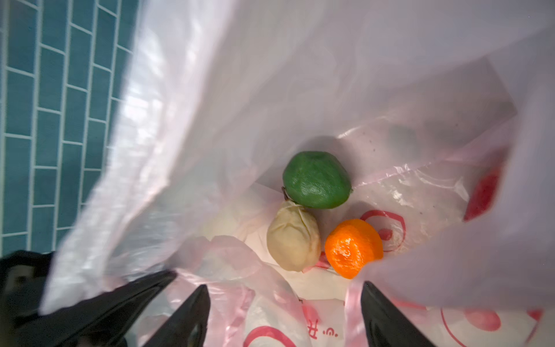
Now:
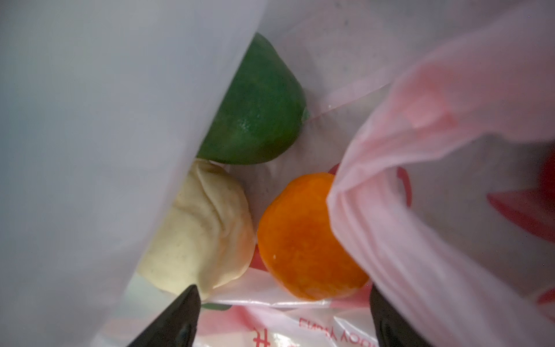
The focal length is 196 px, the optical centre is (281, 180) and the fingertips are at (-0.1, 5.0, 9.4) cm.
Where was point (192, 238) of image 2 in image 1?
[299, 240]
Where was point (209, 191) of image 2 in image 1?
[304, 220]
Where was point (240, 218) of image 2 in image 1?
[317, 236]
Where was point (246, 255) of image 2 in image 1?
[317, 254]
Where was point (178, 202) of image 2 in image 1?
[292, 224]
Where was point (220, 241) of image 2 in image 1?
[309, 245]
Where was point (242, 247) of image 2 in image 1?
[316, 250]
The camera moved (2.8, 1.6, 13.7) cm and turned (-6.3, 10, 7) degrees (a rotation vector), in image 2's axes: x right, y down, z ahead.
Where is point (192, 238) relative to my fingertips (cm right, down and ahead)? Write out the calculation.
In image 1: (299, 240)
Lens distortion: small
Without the rotation = (299, 240) rotated by (6.3, -10, -7) degrees = (270, 216)
Disparity in x = 270 - 192 = 78 px
Pixels from centre = 270 - 281 = -11 px
Depth = (focal length · move right - pixels from centre · move ahead) / disparity = (196 · 2.8 - (-11) · 13.7) / 78 = (548.8 - (-150.7)) / 78 = 699.5 / 78 = 9.0 cm
Right of the camera ≈ -4.1 cm
Down from the camera ≈ 2.5 cm
From the fingertips = (right, down, depth) - fingertips = (-4.1, 2.5, 9.0) - (-0.1, 5.0, 9.4) = (-4.0, -2.5, -0.4) cm
Is that point where the fingertips would close? no
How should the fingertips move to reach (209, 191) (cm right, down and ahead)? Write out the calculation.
In image 1: (304, 220)
Lens distortion: small
Without the rotation = (304, 220) rotated by (6.3, -10, -7) degrees = (273, 197)
Disparity in x = 273 - 209 = 64 px
Pixels from centre = 273 - 281 = -8 px
Depth = (focal length · move right - pixels from centre · move ahead) / disparity = (196 · 2.8 - (-8) · 13.7) / 64 = (548.8 - (-109.6)) / 64 = 658.4 / 64 = 10.3 cm
Right of the camera = (x - centre x) · depth / focal length = (209 - 281) · 10.3 / 196 = -3.8 cm
Down from the camera = (y - centre y) · depth / focal length = (191 - 180) · 10.3 / 196 = 0.6 cm
From the fingertips = (right, down, depth) - fingertips = (-3.8, 0.6, 10.3) - (-0.1, 5.0, 9.4) = (-3.7, -4.4, 0.9) cm
Is that point where the fingertips would close? no
